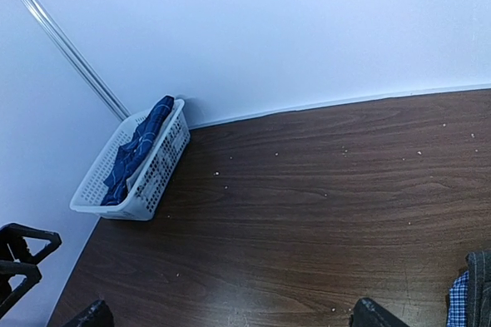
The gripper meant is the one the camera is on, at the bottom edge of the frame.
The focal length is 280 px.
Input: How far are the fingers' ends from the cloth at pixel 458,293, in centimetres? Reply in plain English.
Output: It's 33.1 centimeters.
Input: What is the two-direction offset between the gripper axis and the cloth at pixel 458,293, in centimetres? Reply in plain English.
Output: Move 27.9 centimeters right and 14.7 centimeters down.
